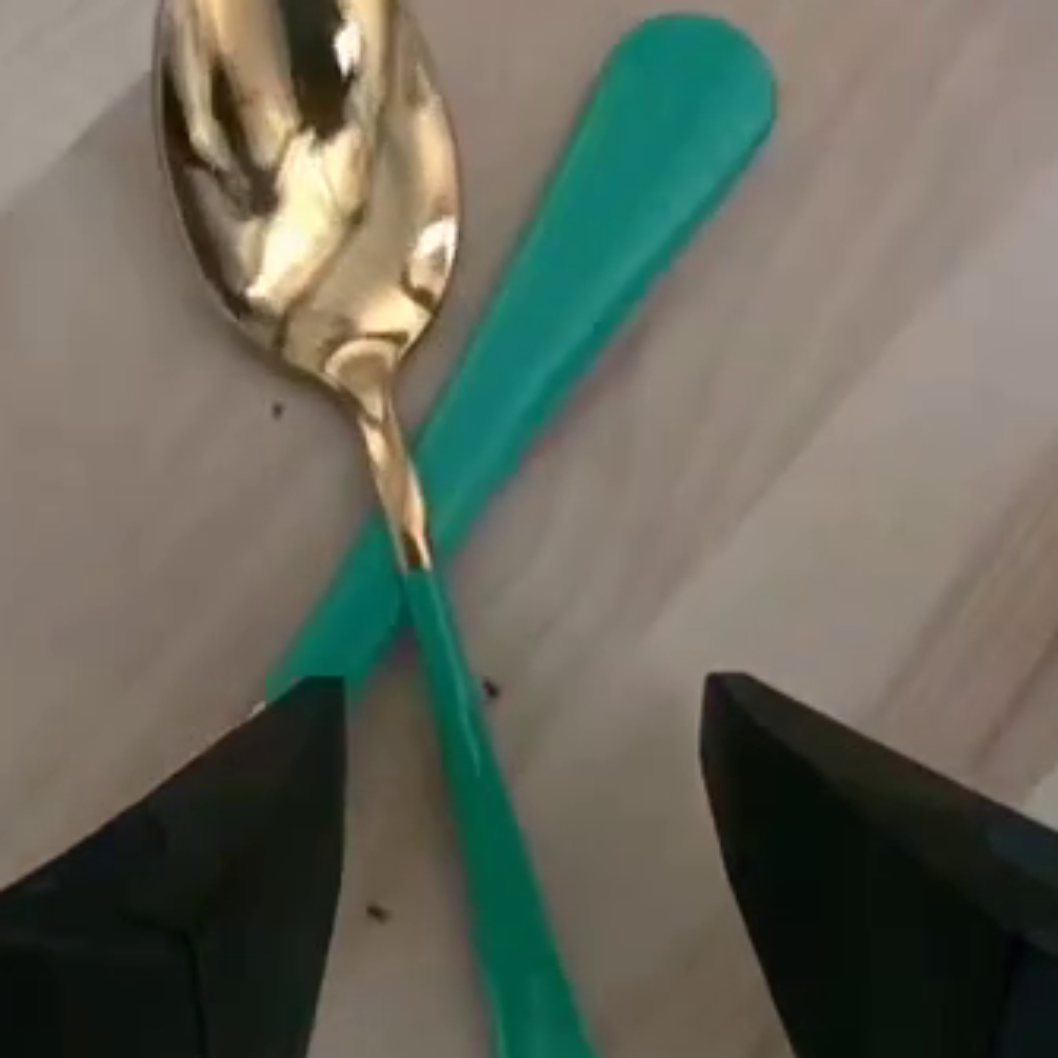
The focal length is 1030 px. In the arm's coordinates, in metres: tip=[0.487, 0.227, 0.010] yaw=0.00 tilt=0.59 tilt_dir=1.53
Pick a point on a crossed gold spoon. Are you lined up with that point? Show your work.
Crossed gold spoon: pixel (314, 140)
Going straight down, the gripper lands at: (516, 717)
Gap right in the image ≈ -0.023 m
Gap up in the image ≈ 0.062 m
Image right, in the arm's axes = (cos(yaw), sin(yaw)) = (cos(0.00), sin(0.00)) = (1.000, 0.000)
Image up, in the arm's axes = (-sin(yaw), cos(yaw)) = (0.000, 1.000)
Move = gap right · image right + gap up · image up = -0.023 · (1.000, 0.000) + 0.062 · (0.000, 1.000) = (-0.023, 0.062) m
Target = tip + move = (0.487, 0.227) + (-0.023, 0.062) = (0.464, 0.289) m
Distance to move = √((-0.023)² + 0.062²) = 0.066 m
Lined up (within 0.02 m)? 0.066 ≥ 0.02, so no
